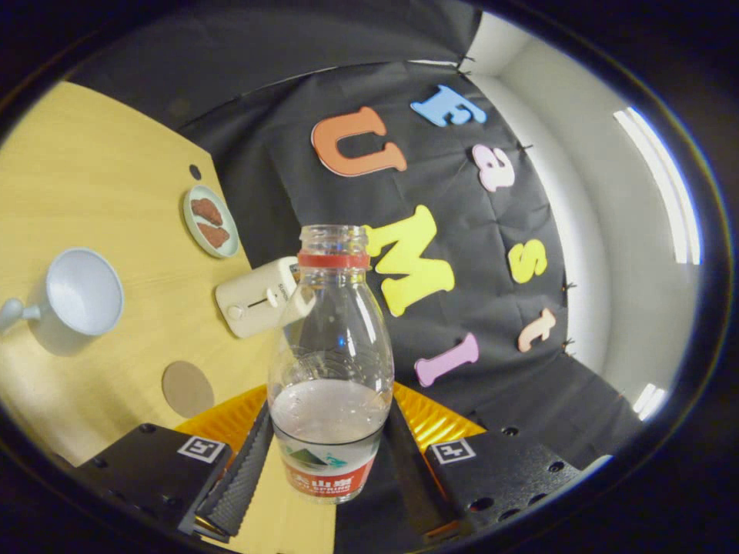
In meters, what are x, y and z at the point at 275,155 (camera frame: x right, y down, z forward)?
(-0.299, -0.475, 0.716)

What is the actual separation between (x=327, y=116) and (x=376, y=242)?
0.579 meters

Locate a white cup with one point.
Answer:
(79, 293)

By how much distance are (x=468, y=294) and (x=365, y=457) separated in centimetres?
91.7

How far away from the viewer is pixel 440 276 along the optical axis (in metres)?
0.892

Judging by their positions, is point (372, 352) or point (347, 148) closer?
point (372, 352)

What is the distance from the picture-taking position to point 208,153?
2.178 feet

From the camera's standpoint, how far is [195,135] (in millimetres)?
627

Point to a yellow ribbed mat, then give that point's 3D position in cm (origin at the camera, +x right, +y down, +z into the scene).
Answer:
[223, 419], at (-6.2, 7.3, 8.1)

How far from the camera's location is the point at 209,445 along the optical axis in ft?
0.181

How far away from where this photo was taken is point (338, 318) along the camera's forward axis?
9.6 centimetres

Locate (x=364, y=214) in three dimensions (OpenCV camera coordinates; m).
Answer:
(-0.012, -0.236, 0.808)

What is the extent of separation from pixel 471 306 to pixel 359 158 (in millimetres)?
750

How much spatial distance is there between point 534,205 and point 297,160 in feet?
3.600

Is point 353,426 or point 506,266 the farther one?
point 506,266

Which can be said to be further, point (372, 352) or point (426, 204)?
point (426, 204)

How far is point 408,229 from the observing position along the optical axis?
0.849 metres

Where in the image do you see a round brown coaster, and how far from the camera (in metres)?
(188,388), 0.251 metres

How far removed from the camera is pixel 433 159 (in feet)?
2.821

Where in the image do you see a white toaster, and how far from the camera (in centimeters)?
[256,297], 41.4 centimeters

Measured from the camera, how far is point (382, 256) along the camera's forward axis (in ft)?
2.732

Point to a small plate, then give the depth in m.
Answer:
(210, 221), 0.521 m

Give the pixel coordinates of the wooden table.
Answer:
(84, 192)
